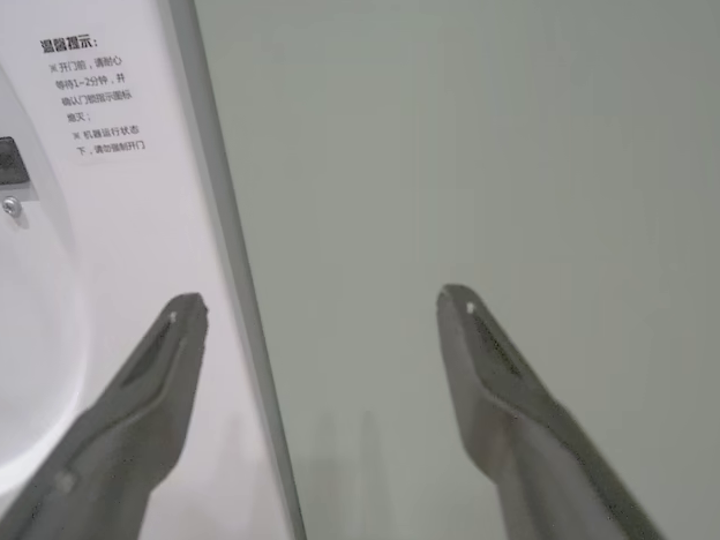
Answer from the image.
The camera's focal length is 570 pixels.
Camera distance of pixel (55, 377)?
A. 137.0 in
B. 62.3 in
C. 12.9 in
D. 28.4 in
C. 12.9 in
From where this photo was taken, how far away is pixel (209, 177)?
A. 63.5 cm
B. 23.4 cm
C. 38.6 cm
B. 23.4 cm
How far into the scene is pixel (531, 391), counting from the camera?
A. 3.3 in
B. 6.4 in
A. 3.3 in
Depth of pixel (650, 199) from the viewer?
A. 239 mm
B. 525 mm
A. 239 mm
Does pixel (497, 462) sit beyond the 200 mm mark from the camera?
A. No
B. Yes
A. No
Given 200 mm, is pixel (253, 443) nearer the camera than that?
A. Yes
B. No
B. No
